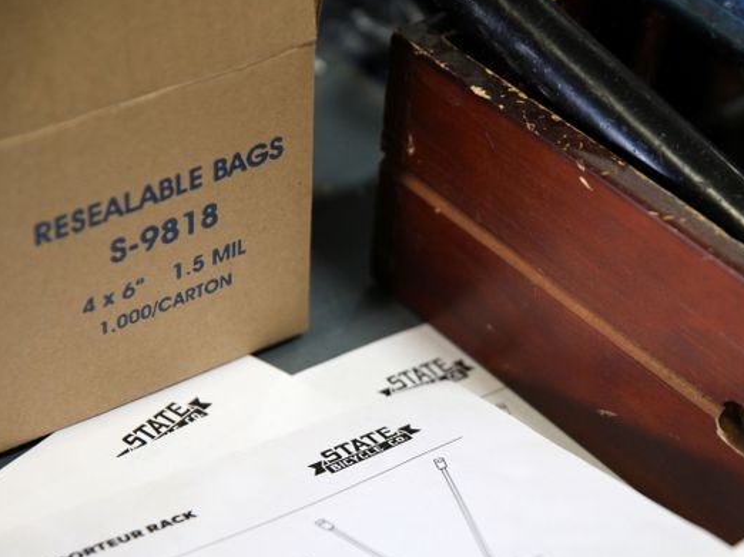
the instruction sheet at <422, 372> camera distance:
70.8 centimeters
